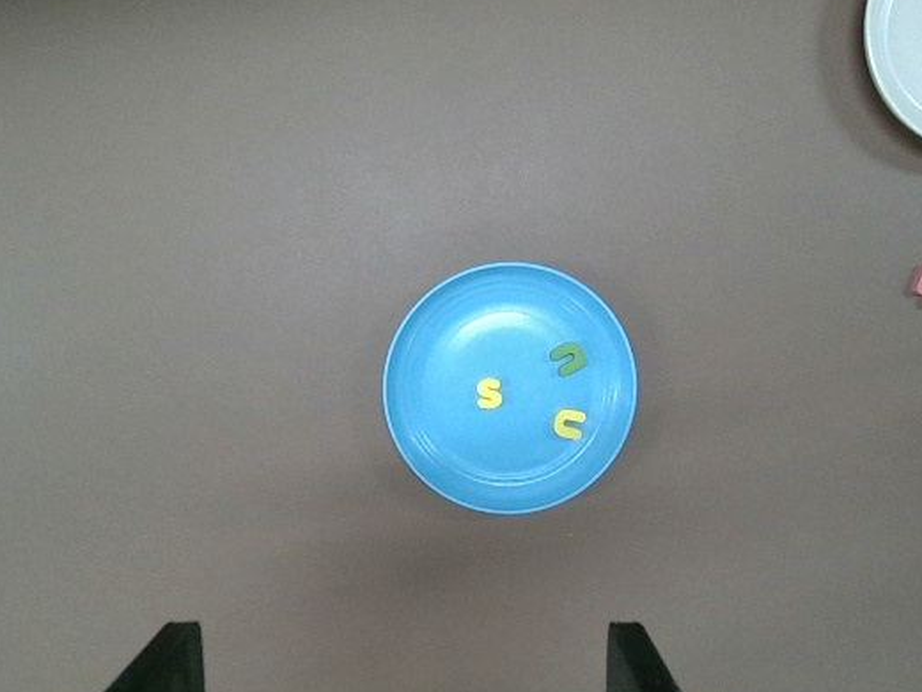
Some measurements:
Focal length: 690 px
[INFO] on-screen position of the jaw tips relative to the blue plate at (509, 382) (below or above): below
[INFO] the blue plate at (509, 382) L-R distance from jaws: 57 mm to the right
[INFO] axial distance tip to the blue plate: 390 mm
